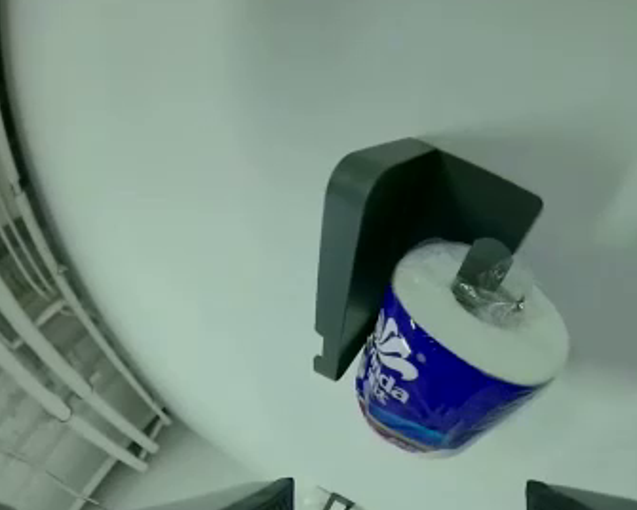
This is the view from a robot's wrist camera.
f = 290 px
**More than 10 cm between the camera and the surface at (337,364)? Format: JSON**
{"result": true}

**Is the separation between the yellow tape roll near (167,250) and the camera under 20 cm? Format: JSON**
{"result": null}

**Estimate the distance between the camera and the toilet paper roll near (440,364). (in cm) Format: JSON**
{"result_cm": 9.9}

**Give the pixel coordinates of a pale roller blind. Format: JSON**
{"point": null}

